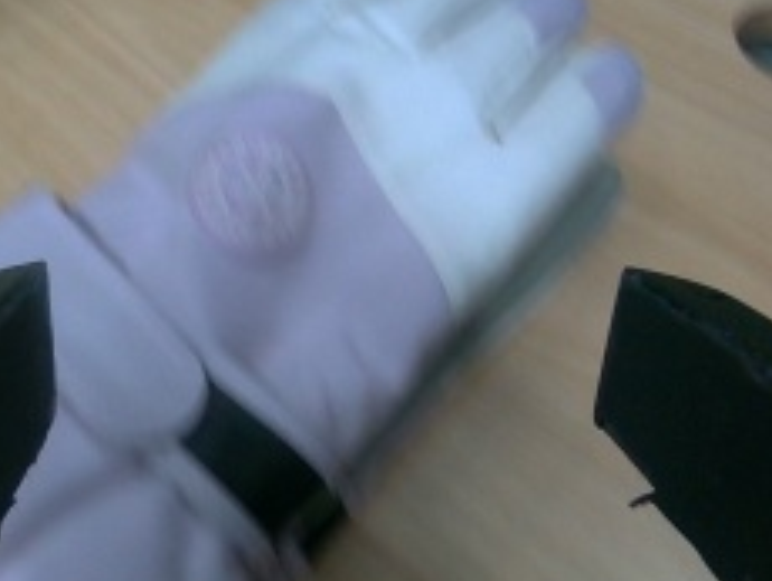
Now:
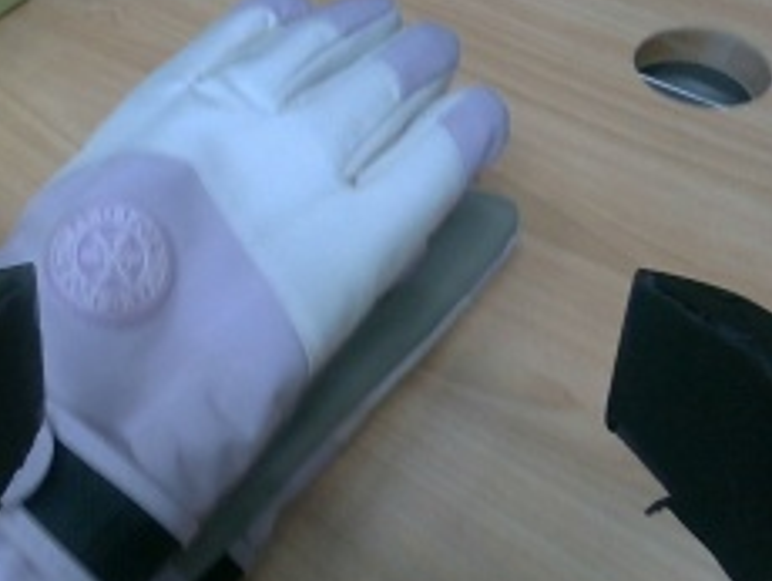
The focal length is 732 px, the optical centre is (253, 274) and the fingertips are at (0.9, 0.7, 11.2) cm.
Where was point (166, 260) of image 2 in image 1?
[305, 199]
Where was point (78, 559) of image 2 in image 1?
[233, 494]
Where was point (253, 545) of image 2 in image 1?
[359, 491]
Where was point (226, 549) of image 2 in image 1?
[341, 494]
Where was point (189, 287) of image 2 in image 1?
[328, 229]
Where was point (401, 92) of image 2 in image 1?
[537, 46]
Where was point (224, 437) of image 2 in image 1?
[368, 383]
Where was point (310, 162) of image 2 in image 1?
[454, 111]
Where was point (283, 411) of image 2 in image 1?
[428, 361]
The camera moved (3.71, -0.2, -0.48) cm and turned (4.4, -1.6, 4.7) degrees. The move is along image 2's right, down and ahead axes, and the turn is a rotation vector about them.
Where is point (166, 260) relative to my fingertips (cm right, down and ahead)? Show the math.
Match in image 1: (305, 199)
Lens distortion: small
Corrected for the turn = (305, 199) rotated by (-4.4, 1.6, -4.7) degrees = (321, 250)
Disparity in x = 321 − 166 = 155 px
Pixels from centre = 321 − 253 = 68 px
Depth = (focal length × move right − pixels from centre × move ahead) ÷ disparity = (732 × 3.71 − 68 × (-0.48)) ÷ 155 = (2715.72 − (-32.64)) ÷ 155 = 2748.36 ÷ 155 = 17.7 cm
Right of the camera = (x − centre x) × depth ÷ focal length = (166 − 253) × 17.7 ÷ 732 = -2.1 cm
Down from the camera = (y − centre y) × depth ÷ focal length = (260 − 274) × 17.7 ÷ 732 = -0.3 cm
Offset = (right, down, depth) − fingertips = (-2.1, -0.3, 17.7) − (0.9, 0.7, 11.2) = (-3.0, -1.0, 6.5) cm
Between the fingers? no
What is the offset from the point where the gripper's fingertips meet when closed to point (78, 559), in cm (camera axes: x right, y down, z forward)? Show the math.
Match in image 1: (233, 494)
Lens distortion: small
Corrected for the turn = (233, 494) rotated by (-4.4, 1.6, -4.7) degrees = (274, 557)
Disparity in x = 274 − 78 = 196 px
Pixels from centre = 274 − 253 = 21 px
Depth = (focal length × move right − pixels from centre × move ahead) ÷ disparity = (732 × 3.71 − 21 × (-0.48)) ÷ 196 = (2715.72 − (-10.08)) ÷ 196 = 2725.8 ÷ 196 = 13.9 cm
Right of the camera = (x − centre x) × depth ÷ focal length = (78 − 253) × 13.9 ÷ 732 = -3.3 cm
Down from the camera = (y − centre y) × depth ÷ focal length = (559 − 274) × 13.9 ÷ 732 = 5.4 cm
Offset = (right, down, depth) − fingertips = (-3.3, 5.4, 13.9) − (0.9, 0.7, 11.2) = (-4.2, 4.7, 2.7) cm
Between the fingers? no
